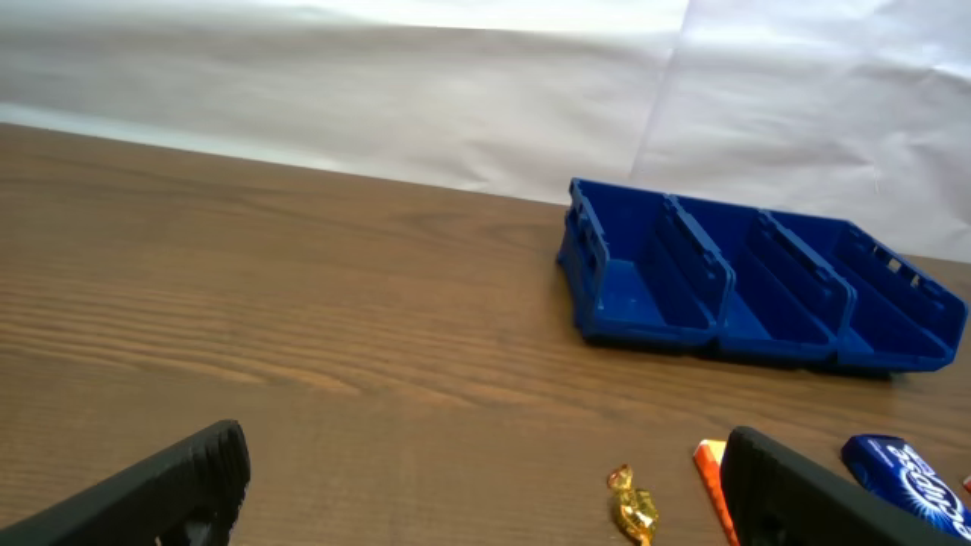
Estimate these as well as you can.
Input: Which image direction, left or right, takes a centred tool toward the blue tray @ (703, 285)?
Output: Right
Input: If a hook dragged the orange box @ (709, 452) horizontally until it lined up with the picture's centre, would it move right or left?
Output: Left
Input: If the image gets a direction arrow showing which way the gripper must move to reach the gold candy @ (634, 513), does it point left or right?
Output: Right
